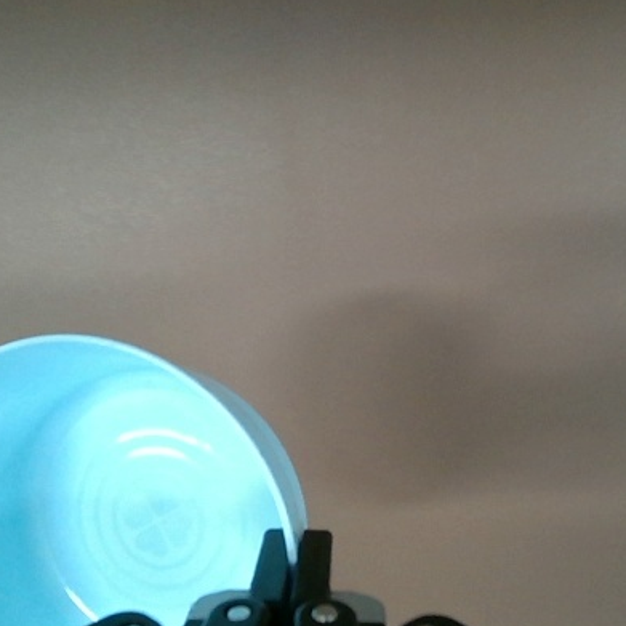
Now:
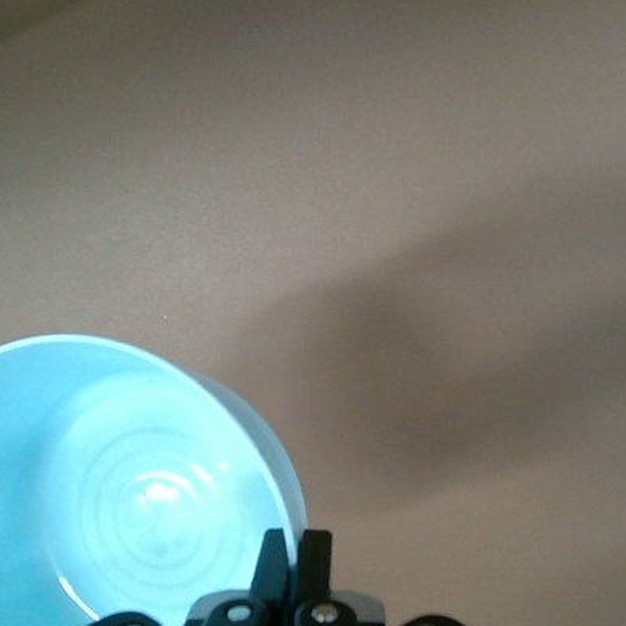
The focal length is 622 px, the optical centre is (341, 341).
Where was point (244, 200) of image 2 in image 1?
[50, 170]
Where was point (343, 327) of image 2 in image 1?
[113, 300]
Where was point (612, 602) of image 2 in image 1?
hidden
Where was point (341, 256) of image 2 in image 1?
[122, 240]
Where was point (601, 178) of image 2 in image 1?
[343, 232]
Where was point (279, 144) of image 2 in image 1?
[87, 130]
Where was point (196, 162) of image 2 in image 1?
[14, 125]
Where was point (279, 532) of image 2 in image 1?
on the gripper
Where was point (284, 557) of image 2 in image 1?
on the gripper
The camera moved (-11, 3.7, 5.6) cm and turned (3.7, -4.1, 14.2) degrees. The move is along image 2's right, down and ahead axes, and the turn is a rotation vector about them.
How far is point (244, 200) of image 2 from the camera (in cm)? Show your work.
Match in image 1: (50, 170)
Lens distortion: small
With the camera's turn undone = (50, 170) rotated by (-3.7, 4.1, -14.2) degrees = (79, 284)
Disparity in x = 79 - 244 = -165 px
Pixels from centre = 79 - 341 = -262 px
Depth = (focal length * move right - pixels from centre * move ahead) / disparity = (622 * (-11) - (-262) * 5.6) / (-165) = (-6842 - (-1467.2)) / (-165) = -5374.8 / (-165) = 32.6 cm
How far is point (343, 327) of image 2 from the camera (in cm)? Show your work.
Match in image 1: (113, 300)
Lens distortion: small
With the camera's turn undone = (113, 300) rotated by (-3.7, 4.1, -14.2) degrees = (164, 391)
Disparity in x = 164 - 343 = -179 px
Pixels from centre = 164 - 341 = -177 px
Depth = (focal length * move right - pixels from centre * move ahead) / disparity = (622 * (-11) - (-177) * 5.6) / (-179) = (-6842 - (-991.2)) / (-179) = -5850.8 / (-179) = 32.7 cm
